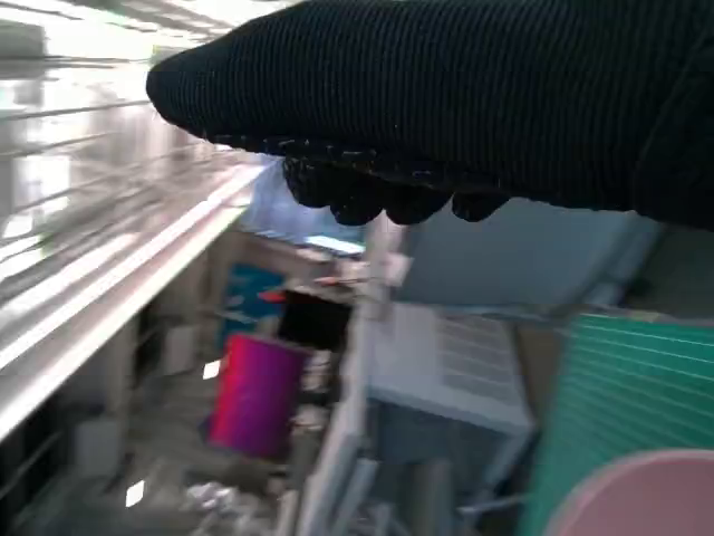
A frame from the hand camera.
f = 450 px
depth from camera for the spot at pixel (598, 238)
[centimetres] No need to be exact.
102 cm
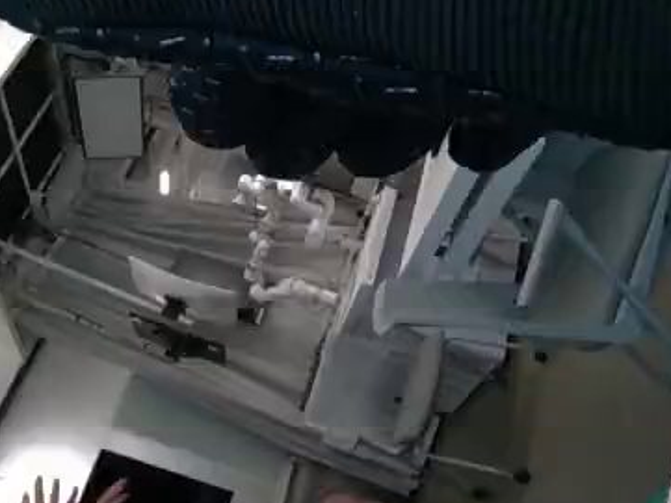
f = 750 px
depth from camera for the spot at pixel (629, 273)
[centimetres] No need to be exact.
135 cm
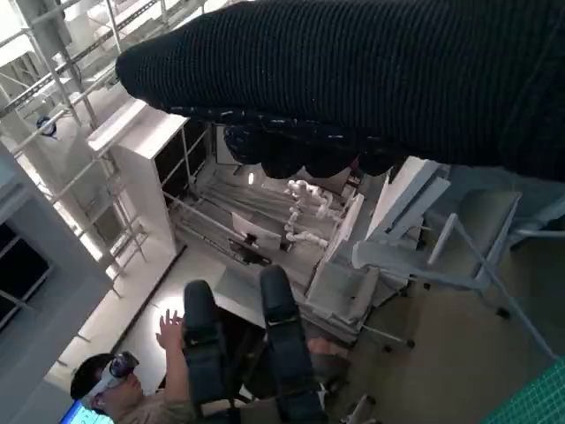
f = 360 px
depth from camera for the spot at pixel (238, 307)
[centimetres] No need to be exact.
436 cm
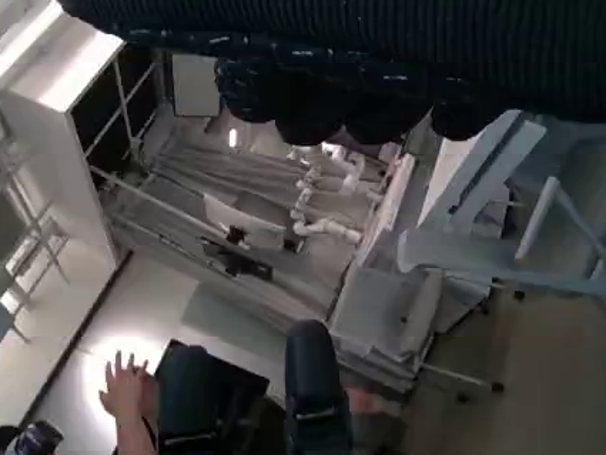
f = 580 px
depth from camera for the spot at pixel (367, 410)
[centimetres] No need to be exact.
408 cm
